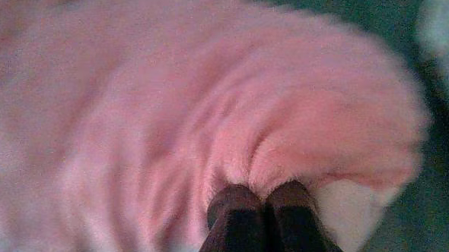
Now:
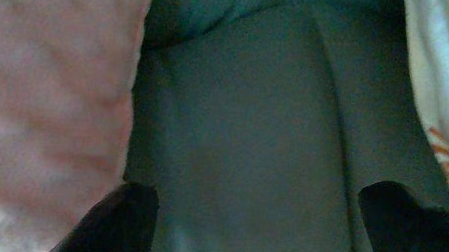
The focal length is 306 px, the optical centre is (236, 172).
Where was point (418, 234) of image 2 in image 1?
on the gripper
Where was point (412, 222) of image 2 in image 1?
on the gripper
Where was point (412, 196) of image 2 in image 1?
on the gripper
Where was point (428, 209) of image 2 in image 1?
on the gripper
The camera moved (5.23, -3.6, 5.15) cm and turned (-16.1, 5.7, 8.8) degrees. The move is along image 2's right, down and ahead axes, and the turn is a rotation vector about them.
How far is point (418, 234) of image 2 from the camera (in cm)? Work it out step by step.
Match in image 1: it moves with the camera, so can't triangulate
Depth by eye ≈ 7.0 cm
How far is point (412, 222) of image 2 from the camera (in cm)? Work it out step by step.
Match in image 1: it moves with the camera, so can't triangulate
Depth by eye ≈ 7.4 cm
